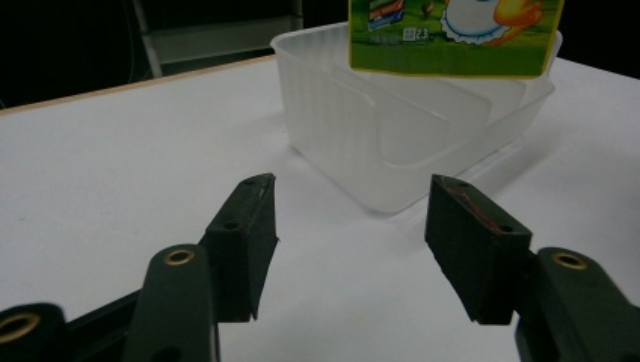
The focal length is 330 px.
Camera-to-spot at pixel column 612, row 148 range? roughly 323 mm
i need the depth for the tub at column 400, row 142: roughly 281 mm
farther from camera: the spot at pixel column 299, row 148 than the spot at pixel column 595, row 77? no
